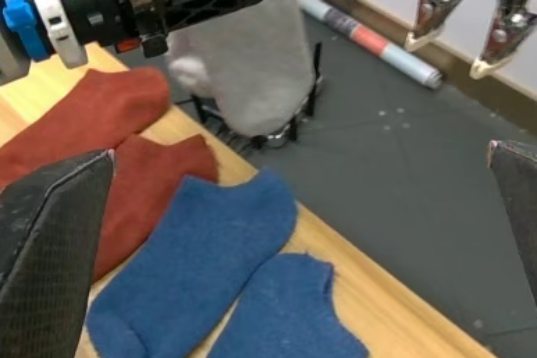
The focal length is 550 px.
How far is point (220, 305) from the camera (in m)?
0.362
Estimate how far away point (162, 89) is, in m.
0.488
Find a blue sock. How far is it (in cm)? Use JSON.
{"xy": [217, 233], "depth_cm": 39.4}
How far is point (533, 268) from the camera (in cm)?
8.9
